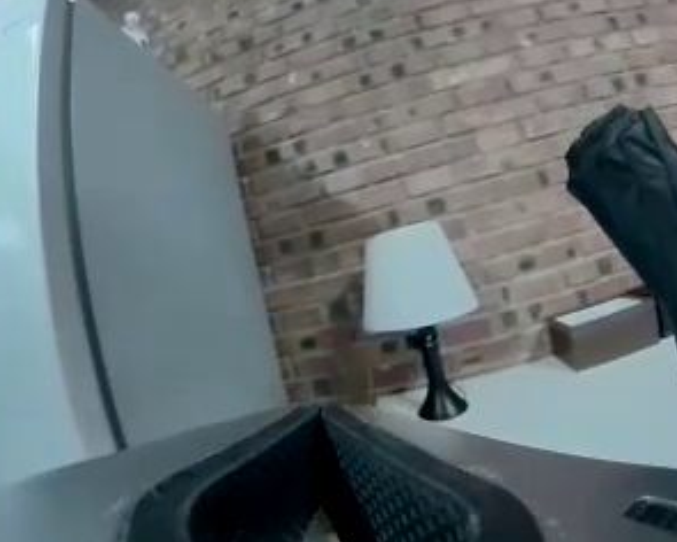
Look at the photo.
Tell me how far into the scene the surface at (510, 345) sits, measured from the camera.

744 mm.

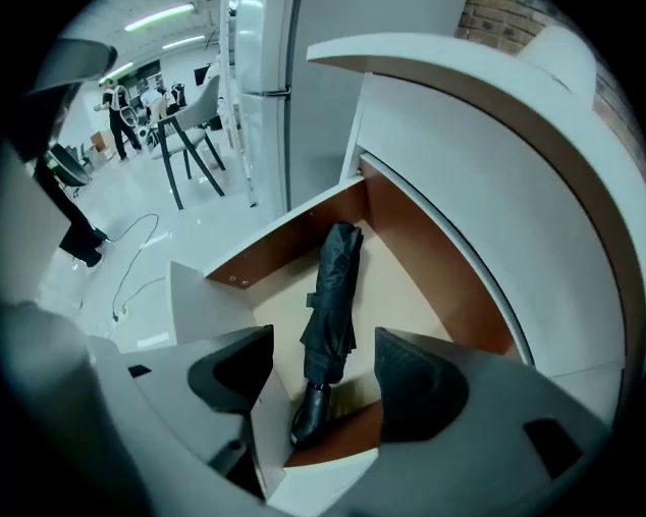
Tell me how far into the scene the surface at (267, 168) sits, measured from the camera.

309 mm.

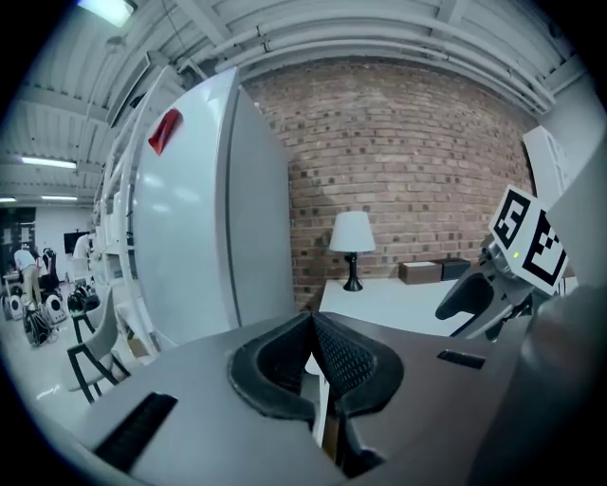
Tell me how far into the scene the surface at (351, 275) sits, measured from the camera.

652 mm.

